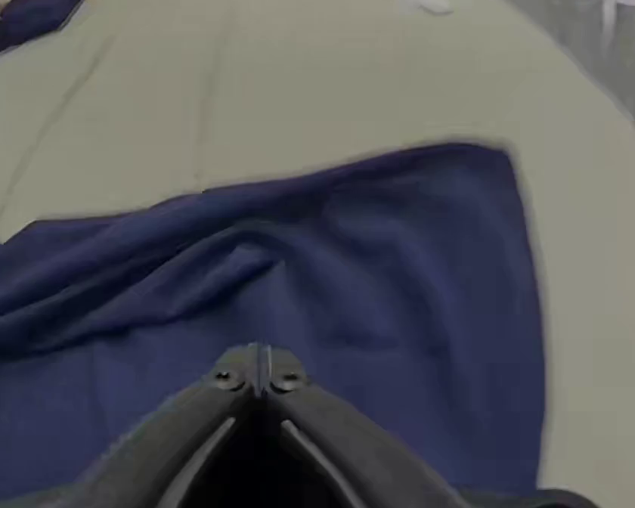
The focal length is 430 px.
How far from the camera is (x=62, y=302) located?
230 millimetres

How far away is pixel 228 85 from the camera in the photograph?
0.411 metres

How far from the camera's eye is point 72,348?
22.4 centimetres

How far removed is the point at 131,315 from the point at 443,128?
27.4cm

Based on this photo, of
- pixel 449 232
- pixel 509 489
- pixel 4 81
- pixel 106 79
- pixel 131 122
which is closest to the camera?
pixel 509 489

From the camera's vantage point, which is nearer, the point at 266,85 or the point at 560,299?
the point at 560,299

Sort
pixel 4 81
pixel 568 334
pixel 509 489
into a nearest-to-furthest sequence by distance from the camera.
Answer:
pixel 509 489
pixel 568 334
pixel 4 81

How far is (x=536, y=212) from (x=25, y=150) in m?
0.482

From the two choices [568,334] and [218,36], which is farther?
[218,36]

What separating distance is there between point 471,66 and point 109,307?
392mm

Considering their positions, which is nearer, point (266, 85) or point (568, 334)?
point (568, 334)

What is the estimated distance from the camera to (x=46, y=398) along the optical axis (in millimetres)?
200

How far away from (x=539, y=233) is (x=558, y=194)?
42 mm

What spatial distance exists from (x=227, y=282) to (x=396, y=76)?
27.2cm

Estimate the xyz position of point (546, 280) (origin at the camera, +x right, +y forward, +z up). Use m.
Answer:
(0.139, 0.242, -0.021)

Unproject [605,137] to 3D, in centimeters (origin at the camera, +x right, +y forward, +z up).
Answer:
(25.1, 31.1, 8.5)

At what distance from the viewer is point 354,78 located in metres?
0.396

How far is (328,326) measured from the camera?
230 mm

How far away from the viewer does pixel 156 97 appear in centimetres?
41.3

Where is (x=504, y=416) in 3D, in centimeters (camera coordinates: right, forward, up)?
(9.3, 19.6, -8.3)

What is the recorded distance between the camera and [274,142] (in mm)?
345

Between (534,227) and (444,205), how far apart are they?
64mm

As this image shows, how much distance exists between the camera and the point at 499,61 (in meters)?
0.398
